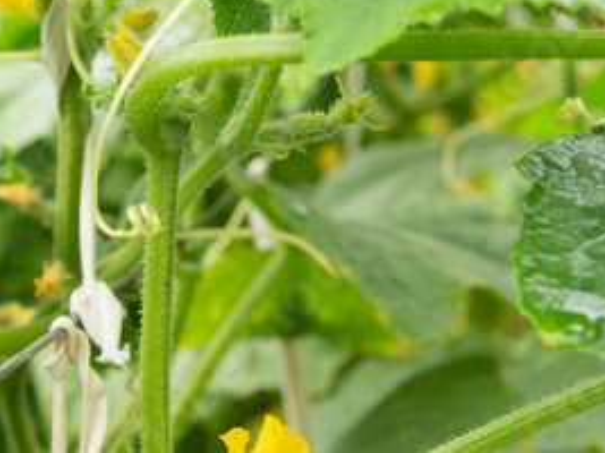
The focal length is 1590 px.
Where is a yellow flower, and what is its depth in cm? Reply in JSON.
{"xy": [268, 438], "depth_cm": 41.8}
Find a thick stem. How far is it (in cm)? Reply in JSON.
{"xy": [558, 408], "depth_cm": 39.6}
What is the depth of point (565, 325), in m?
0.358
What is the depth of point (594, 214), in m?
0.385
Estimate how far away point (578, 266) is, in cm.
37.0
